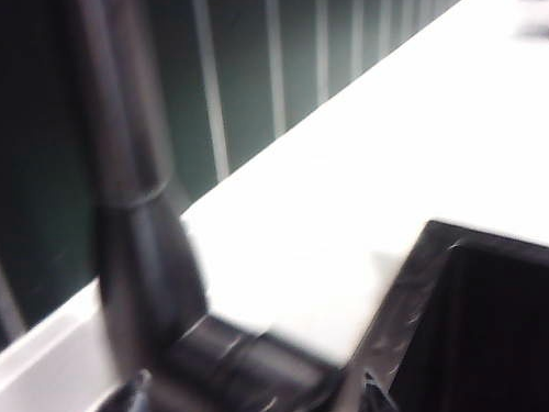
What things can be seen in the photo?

Black faucet, white countertop, dark basin, dark panelled wall

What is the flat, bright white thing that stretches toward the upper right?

A countertop

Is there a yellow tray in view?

No, there is no yellow tray in view.

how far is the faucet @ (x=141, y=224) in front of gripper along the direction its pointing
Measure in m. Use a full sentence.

Along the gripper's pointing direction, the faucet @ (x=141, y=224) lies ahead of the fingertips by 0.070 m.

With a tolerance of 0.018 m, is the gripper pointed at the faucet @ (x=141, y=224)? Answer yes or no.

No

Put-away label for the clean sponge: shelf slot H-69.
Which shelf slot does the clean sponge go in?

The clean sponge goes in shelf slot H-69.

